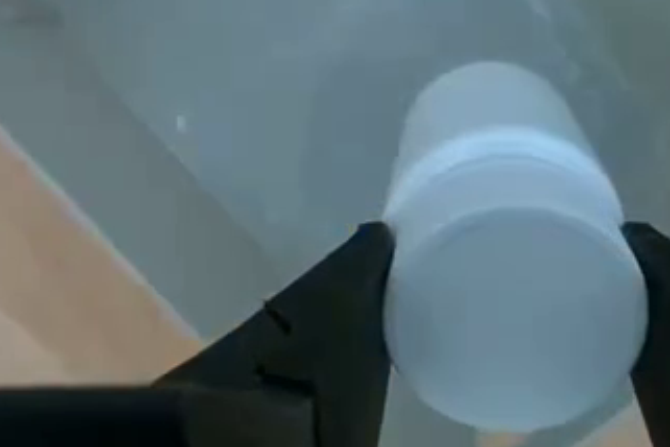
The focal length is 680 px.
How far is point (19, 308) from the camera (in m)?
0.228
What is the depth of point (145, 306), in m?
0.227
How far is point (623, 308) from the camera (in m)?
0.085
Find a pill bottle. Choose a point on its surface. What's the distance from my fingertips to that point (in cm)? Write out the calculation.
Where the fingertips would meet: pixel (500, 248), depth ~ 10.9 cm
Pill bottle: pixel (508, 257), depth ~ 8.4 cm
Forward = object depth - fingertip depth = 8.4 - 10.9 = -2.5 cm
Right of the fingertips ~ -0.1 cm
Down from the fingertips ~ -0.3 cm
Total distance = sqrt(forward**2 + right**2 + down**2) = sqrt((-2.5)**2 + (-0.1)**2 + (-0.3)**2) = 2.5 cm
